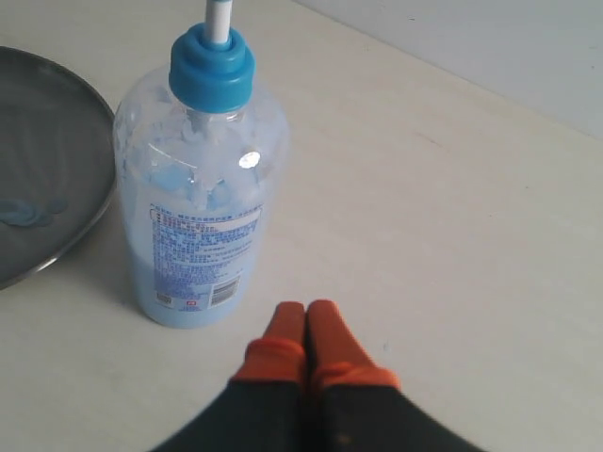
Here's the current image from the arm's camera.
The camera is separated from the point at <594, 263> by 0.474 m.
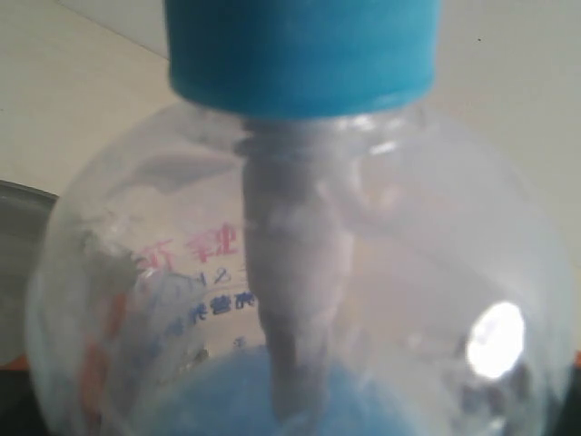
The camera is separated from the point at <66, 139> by 0.348 m.
